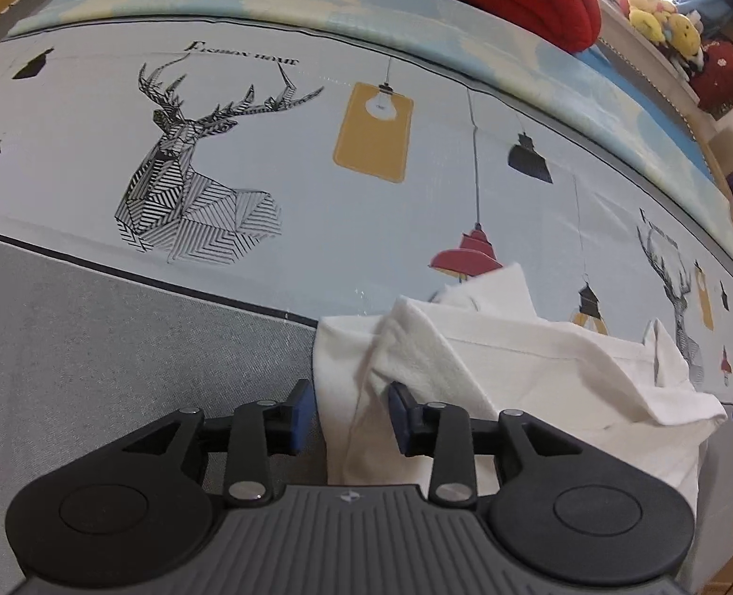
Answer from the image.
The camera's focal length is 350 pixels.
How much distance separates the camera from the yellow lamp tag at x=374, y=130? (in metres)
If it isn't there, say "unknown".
Depth: 0.287 m.
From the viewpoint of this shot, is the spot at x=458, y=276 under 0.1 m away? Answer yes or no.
No
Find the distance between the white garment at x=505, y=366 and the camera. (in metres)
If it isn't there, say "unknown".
Roughly 0.203 m from the viewpoint.
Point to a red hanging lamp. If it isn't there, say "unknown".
x=465, y=259
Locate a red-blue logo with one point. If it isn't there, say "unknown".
unknown
